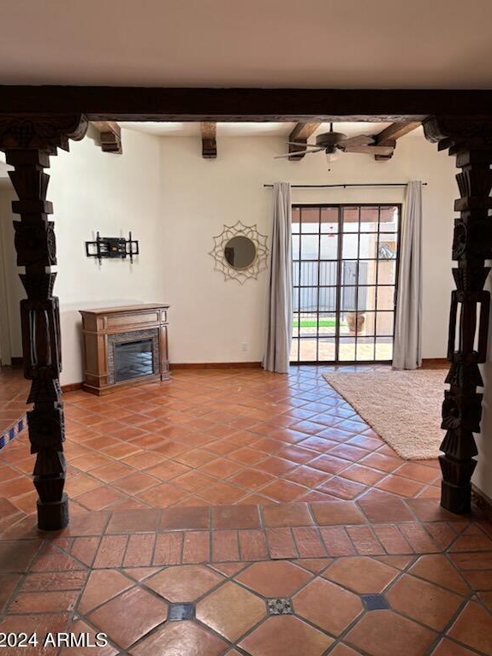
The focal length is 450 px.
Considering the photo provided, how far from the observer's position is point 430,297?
654cm

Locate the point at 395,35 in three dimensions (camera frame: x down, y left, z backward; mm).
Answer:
(-1132, -579, -1733)

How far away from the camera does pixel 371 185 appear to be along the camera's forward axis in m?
6.34

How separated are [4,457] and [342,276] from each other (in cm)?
485

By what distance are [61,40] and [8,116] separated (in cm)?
61

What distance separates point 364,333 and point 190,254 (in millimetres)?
2853

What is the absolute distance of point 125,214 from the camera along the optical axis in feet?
19.2

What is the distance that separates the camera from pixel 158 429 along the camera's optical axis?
4.08 m

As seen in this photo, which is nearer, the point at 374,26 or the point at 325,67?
the point at 374,26

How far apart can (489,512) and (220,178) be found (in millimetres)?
5162

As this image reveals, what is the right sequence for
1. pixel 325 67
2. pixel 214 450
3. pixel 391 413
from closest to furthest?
pixel 325 67 → pixel 214 450 → pixel 391 413

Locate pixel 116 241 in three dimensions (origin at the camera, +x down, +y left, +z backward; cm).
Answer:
(-110, 164, -571)

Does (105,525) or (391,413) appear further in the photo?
(391,413)

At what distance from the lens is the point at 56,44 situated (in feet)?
5.82

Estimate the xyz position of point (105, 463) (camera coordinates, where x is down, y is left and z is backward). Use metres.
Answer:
(1.02, 1.06, -3.38)

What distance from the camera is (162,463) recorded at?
132 inches

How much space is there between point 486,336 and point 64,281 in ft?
14.6

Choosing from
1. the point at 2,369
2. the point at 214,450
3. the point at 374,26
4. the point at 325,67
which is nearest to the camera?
the point at 374,26

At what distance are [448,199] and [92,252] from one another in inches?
196

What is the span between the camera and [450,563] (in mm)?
2178

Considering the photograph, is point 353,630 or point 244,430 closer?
point 353,630

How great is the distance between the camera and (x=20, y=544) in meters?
2.36

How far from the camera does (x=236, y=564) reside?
2194mm
